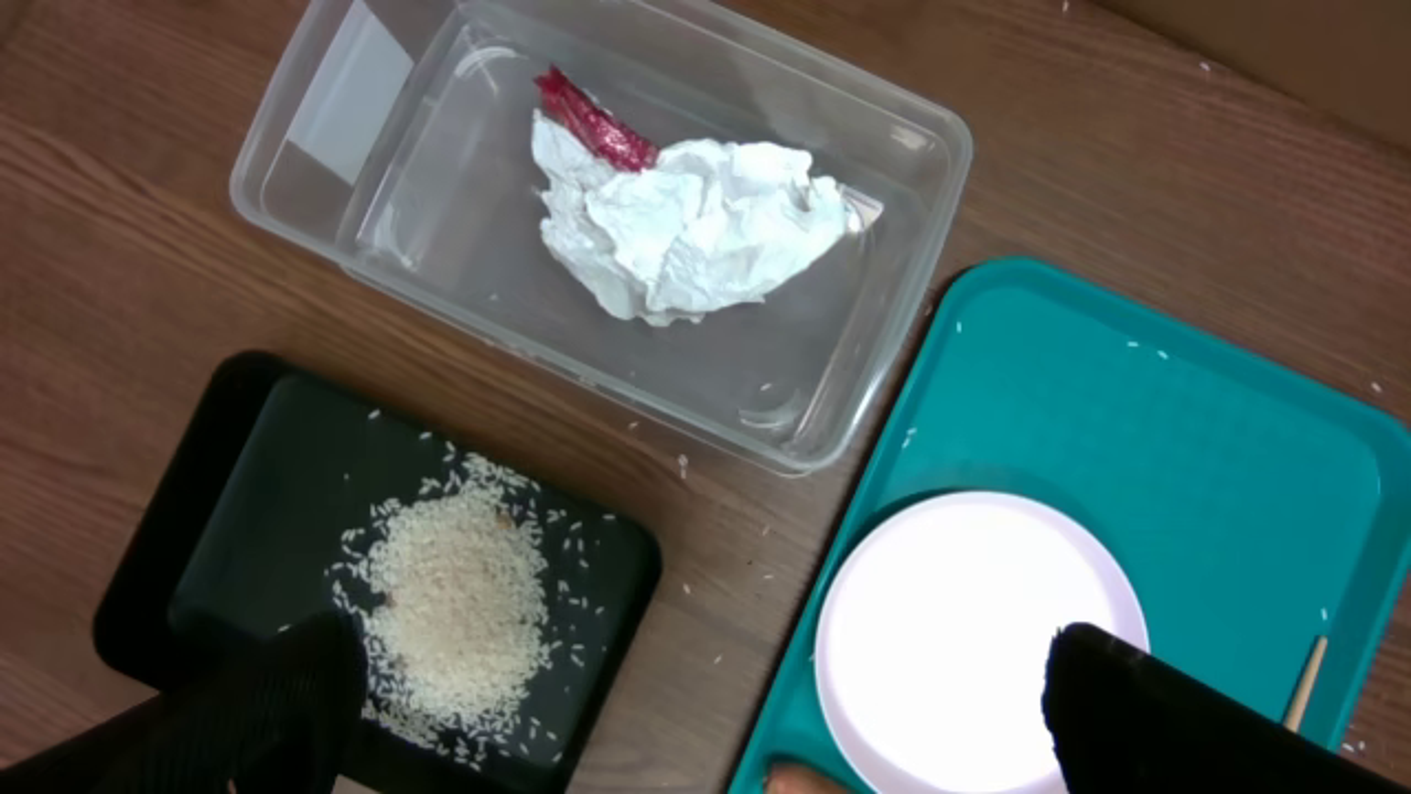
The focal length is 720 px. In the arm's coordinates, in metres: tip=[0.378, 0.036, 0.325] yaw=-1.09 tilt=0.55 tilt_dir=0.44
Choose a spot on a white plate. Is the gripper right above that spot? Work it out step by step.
White plate: at (982, 570)
Where the gripper would land: (689, 505)
Offset right in the picture ≈ 0.171 m
Offset up in the picture ≈ -0.035 m
Picture right, in the arm's axes = (cos(yaw), sin(yaw)) = (cos(-1.09), sin(-1.09)) = (0.462, -0.887)
Picture up, in the arm's axes = (-sin(yaw), cos(yaw)) = (0.887, 0.462)
Move = offset right · picture right + offset up · picture up = 0.171 · (0.462, -0.887) + (-0.035) · (0.887, 0.462) = (0.048, -0.168) m
Goal = tip + move = (0.378, 0.036) + (0.048, -0.168) = (0.426, -0.132) m
Distance to move = √(0.048² + (-0.168)²) = 0.175 m
Lined up (within 0.02 m)? 0.175 ≥ 0.02, so no
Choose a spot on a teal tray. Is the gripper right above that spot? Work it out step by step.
Teal tray: at (1081, 404)
Where the gripper would land: (689, 505)
Offset right in the picture ≈ 0.234 m
Offset up in the picture ≈ 0.063 m
Picture right, in the arm's axes = (cos(yaw), sin(yaw)) = (cos(-1.09), sin(-1.09)) = (0.462, -0.887)
Picture up, in the arm's axes = (-sin(yaw), cos(yaw)) = (0.887, 0.462)
Move = offset right · picture right + offset up · picture up = 0.234 · (0.462, -0.887) + 0.063 · (0.887, 0.462) = (0.164, -0.178) m
Goal = tip + move = (0.378, 0.036) + (0.164, -0.178) = (0.542, -0.142) m
Distance to move = √(0.164² + (-0.178)²) = 0.242 m
Lined up (within 0.02 m)? 0.242 ≥ 0.02, so no
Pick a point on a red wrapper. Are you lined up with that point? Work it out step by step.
Red wrapper: at (609, 140)
Where the gripper would land: (689, 505)
Offset right in the picture ≈ -0.047 m
Offset up in the picture ≈ 0.200 m
Picture right, in the arm's axes = (cos(yaw), sin(yaw)) = (cos(-1.09), sin(-1.09)) = (0.462, -0.887)
Picture up, in the arm's axes = (-sin(yaw), cos(yaw)) = (0.887, 0.462)
Move = offset right · picture right + offset up · picture up = -0.047 · (0.462, -0.887) + 0.200 · (0.887, 0.462) = (0.156, 0.134) m
Goal = tip + move = (0.378, 0.036) + (0.156, 0.134) = (0.534, 0.170) m
Distance to move = √(0.156² + 0.134²) = 0.206 m
Lined up (within 0.02 m)? 0.206 ≥ 0.02, so no
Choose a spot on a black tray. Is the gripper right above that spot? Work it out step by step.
Black tray: at (296, 453)
Where the gripper would land: (689, 505)
Offset right in the picture ≈ -0.233 m
Offset up in the picture ≈ 0.027 m
Picture right, in the arm's axes = (cos(yaw), sin(yaw)) = (cos(-1.09), sin(-1.09)) = (0.462, -0.887)
Picture up, in the arm's axes = (-sin(yaw), cos(yaw)) = (0.887, 0.462)
Move = offset right · picture right + offset up · picture up = -0.233 · (0.462, -0.887) + 0.027 · (0.887, 0.462) = (-0.084, 0.219) m
Goal = tip + move = (0.378, 0.036) + (-0.084, 0.219) = (0.294, 0.255) m
Distance to move = √((-0.084)² + 0.219²) = 0.235 m
Lined up (within 0.02 m)? 0.235 ≥ 0.02, so no
